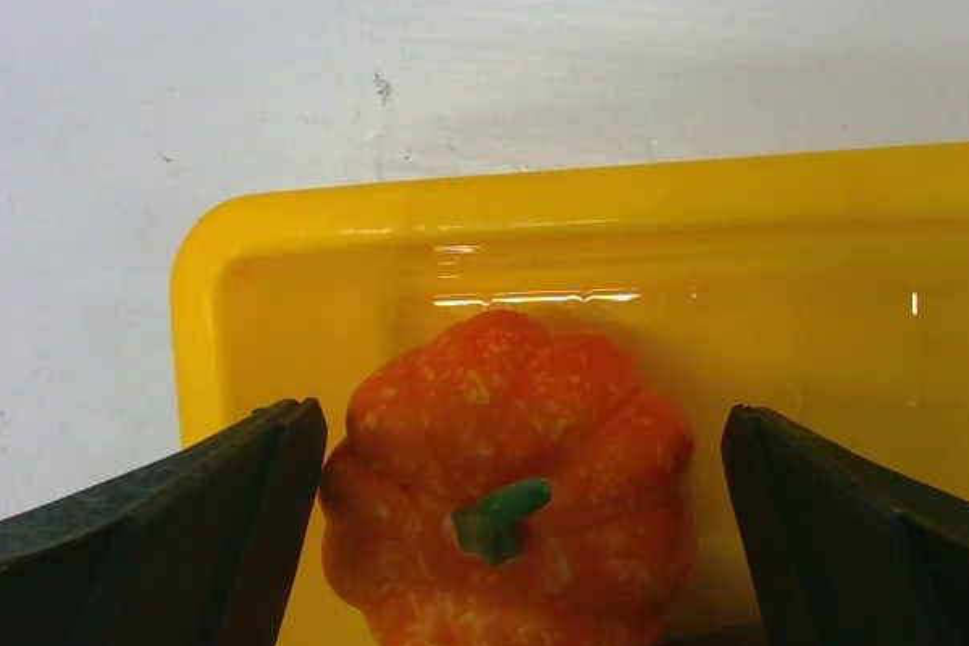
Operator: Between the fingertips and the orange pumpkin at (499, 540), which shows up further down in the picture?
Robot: the orange pumpkin at (499, 540)
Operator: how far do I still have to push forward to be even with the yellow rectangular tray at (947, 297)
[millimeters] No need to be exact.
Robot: 25
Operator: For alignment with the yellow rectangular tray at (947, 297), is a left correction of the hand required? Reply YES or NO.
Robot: NO
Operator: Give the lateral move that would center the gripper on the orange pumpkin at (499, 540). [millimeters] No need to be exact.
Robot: left by 3
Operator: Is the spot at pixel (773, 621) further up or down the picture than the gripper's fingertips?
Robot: down
